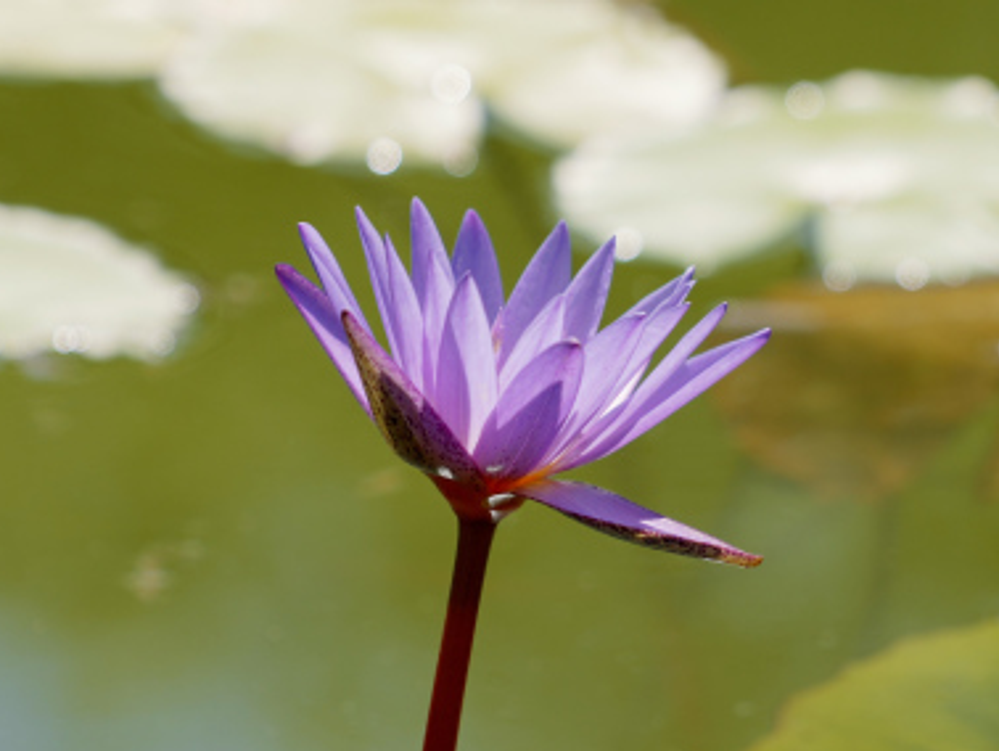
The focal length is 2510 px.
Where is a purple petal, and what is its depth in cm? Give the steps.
Position in the image: (632, 522)
Opposite edges: (524, 487), (757, 564)
Apparent size = sqrt((757 - 524)**2 + (564 - 487)**2) = 245 px
Actual size ~ 5.1 cm
Depth = focal length * actual size / apparent size = 2510 * 5.1 / 245 = 52.2 cm
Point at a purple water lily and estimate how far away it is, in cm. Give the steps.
Position in the image: (516, 371)
Opposite edges: (278, 271), (754, 556)
Apparent size = sqrt((754 - 278)**2 + (556 - 271)**2) = 555 px
Actual size ~ 11.8 cm
Depth = focal length * actual size / apparent size = 2510 * 11.8 / 555 = 53.4 cm
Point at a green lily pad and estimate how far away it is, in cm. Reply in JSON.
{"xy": [860, 178], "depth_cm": 99.6}
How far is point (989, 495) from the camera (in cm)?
82.8
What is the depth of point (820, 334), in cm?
91.9
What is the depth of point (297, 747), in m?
0.694
